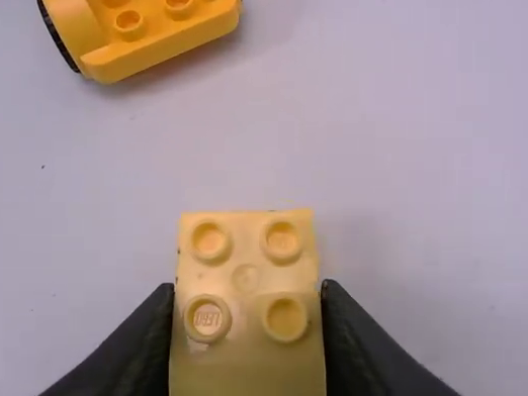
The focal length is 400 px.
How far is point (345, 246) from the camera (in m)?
0.11
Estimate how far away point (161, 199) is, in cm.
11.8
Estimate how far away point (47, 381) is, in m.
0.10
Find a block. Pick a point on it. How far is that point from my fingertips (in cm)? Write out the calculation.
Where the fingertips would meet: pixel (249, 303), depth ≈ 9.5 cm
Block: pixel (247, 325), depth ≈ 8.2 cm
Ahead = object depth - fingertip depth = 8.2 - 9.5 = -1.3 cm
Right of the fingertips ≈ -0.1 cm
Down from the fingertips ≈ 0.0 cm
Straight-line distance = √(ahead² + right² + down²) = √((-1.3)² + (-0.1)² + 0.0²) = 1.3 cm
